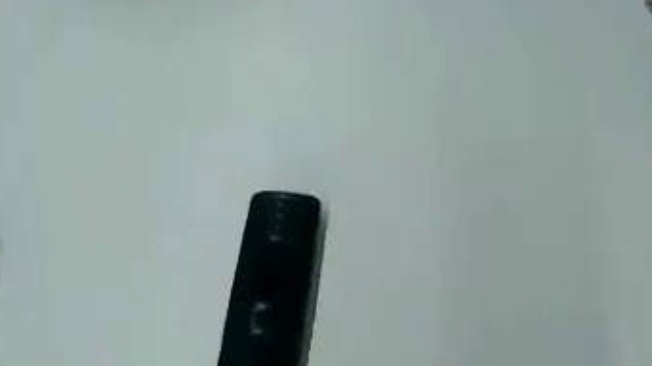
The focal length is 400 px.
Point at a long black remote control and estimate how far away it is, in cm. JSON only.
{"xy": [275, 267], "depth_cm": 19.7}
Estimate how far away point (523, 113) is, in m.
0.239
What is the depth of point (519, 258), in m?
0.197
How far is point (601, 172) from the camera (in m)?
0.213
